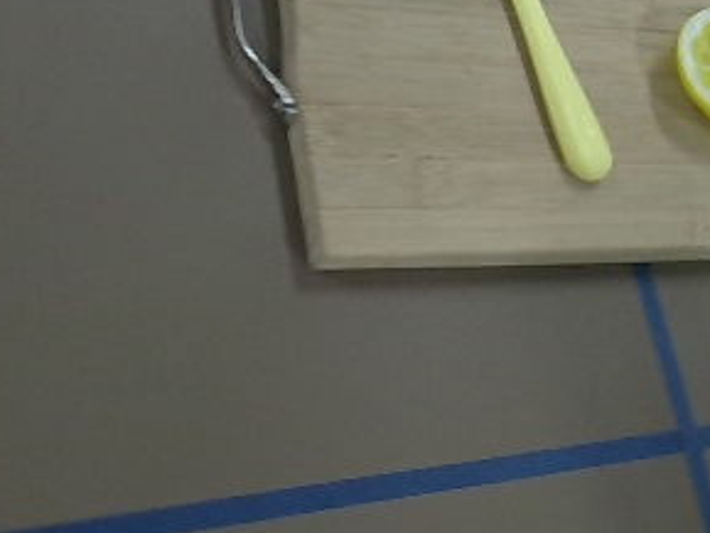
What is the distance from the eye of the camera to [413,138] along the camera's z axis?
47.4cm

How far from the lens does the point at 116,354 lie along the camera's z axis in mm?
417

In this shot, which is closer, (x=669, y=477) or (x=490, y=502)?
(x=490, y=502)

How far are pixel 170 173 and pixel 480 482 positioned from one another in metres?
0.172

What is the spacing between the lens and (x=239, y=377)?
0.430 m

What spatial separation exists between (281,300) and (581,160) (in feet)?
0.477

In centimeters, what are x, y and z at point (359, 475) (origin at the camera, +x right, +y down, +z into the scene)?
(0.2, 8.0, 43.3)

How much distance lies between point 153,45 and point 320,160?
0.082m

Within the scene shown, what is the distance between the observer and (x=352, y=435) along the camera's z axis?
0.438m

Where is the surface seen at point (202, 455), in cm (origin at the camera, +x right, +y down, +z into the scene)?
(-5.6, 6.9, 41.5)

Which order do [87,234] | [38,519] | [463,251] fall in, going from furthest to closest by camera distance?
[463,251] → [87,234] → [38,519]

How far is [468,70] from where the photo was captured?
1.619 feet

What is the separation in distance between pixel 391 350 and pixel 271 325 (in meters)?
0.050

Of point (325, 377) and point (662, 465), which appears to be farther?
point (662, 465)

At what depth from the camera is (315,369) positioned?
442 millimetres

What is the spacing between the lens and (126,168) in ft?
1.450

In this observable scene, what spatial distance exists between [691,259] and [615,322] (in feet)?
0.167

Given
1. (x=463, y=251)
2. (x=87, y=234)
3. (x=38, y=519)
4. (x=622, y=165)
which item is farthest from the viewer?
(x=622, y=165)

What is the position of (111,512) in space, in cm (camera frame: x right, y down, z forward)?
(-8.5, 8.6, 39.7)

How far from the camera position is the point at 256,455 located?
1.384 ft

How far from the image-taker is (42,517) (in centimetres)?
38.9

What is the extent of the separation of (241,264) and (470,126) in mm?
116

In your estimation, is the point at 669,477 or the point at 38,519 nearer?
the point at 38,519
